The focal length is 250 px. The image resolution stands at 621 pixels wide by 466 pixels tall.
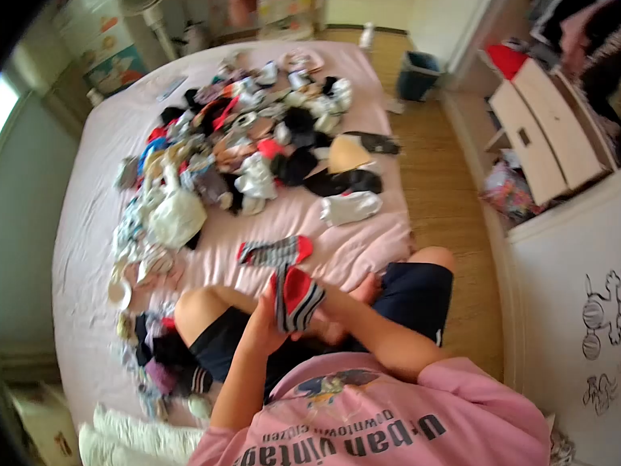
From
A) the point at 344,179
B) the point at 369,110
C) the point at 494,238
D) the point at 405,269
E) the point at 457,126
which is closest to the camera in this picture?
the point at 405,269

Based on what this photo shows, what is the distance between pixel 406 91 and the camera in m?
1.177

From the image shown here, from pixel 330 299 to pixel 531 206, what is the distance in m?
0.980

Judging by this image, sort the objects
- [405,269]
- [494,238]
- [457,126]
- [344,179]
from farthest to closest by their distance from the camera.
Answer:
[457,126]
[494,238]
[344,179]
[405,269]

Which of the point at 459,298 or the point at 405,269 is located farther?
the point at 459,298

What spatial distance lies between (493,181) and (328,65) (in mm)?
838

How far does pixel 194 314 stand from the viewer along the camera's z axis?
0.459m

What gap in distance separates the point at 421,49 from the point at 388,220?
5.424 feet

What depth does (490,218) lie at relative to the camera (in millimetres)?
911

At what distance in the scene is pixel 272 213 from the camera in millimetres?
670

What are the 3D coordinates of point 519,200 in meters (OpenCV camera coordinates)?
(0.883, -0.154, 0.764)

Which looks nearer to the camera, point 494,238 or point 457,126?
point 494,238

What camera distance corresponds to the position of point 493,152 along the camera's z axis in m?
0.968

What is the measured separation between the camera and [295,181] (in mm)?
667

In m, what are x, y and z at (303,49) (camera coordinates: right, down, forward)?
(-0.051, -0.780, 0.833)

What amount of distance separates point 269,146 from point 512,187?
3.206 feet

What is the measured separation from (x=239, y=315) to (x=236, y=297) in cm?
3.8

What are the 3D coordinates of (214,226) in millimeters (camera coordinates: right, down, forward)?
(-273, -19, 666)

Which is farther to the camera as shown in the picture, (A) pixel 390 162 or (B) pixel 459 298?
(B) pixel 459 298

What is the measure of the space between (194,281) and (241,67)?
82.9cm

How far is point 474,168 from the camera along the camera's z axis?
1009 mm

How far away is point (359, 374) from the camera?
301 millimetres

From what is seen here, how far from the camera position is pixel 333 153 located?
0.672 metres
